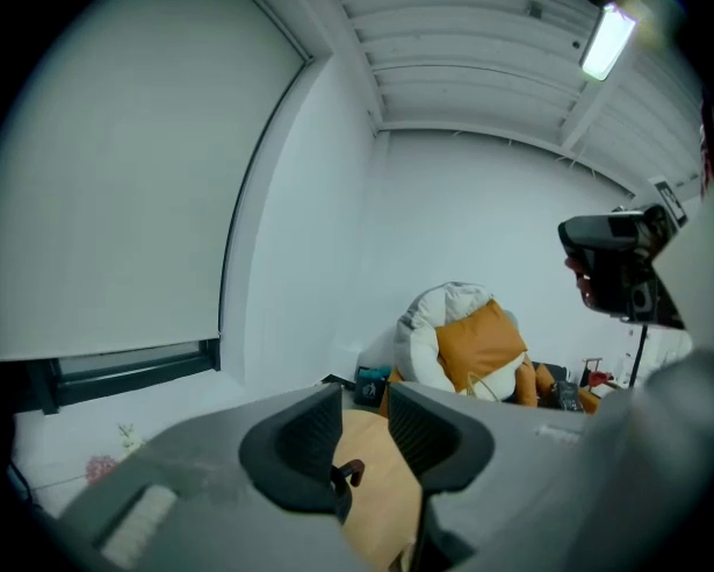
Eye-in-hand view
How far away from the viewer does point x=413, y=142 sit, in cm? 145 cm
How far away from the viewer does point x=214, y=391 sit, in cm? 65 cm
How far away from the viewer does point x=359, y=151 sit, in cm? 130 cm
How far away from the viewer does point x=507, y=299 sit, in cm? 119 cm
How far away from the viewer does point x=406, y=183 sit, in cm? 147 cm
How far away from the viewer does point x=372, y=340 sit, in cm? 152 cm
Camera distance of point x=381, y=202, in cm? 154 cm
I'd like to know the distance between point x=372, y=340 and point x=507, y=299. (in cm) 123 cm
